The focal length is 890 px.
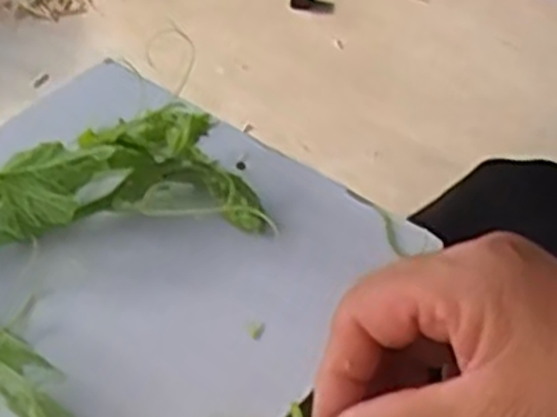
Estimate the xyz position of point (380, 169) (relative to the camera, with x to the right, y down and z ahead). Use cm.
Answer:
(12.5, -4.8, 110.5)

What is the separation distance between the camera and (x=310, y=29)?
130.1 cm

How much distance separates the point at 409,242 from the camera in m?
0.451

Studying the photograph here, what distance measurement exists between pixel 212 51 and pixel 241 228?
0.823 meters

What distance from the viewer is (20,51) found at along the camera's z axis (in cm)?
126.7

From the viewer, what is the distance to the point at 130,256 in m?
0.439

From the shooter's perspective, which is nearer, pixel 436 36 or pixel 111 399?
pixel 111 399

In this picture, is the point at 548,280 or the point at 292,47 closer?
the point at 548,280

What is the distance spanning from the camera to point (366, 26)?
1.310 metres

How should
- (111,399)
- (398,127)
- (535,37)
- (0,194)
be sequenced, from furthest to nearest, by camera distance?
(535,37) > (398,127) > (0,194) > (111,399)

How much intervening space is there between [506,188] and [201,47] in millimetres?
796

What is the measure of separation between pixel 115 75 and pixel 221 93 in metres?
0.682

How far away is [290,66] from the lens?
1.243m

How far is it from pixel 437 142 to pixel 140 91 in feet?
2.286

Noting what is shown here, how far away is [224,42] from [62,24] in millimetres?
254

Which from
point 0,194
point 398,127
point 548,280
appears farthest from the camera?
point 398,127

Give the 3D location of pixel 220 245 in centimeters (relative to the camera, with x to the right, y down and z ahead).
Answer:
(-2.9, 1.8, 45.0)

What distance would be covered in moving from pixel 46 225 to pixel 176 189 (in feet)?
0.250

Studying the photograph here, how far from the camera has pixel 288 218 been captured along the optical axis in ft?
1.515

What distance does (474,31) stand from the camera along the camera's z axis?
1.324 meters

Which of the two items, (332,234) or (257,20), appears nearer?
(332,234)

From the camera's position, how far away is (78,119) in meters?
0.539

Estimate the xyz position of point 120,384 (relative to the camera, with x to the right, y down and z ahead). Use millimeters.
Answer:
(-71, 79, 397)
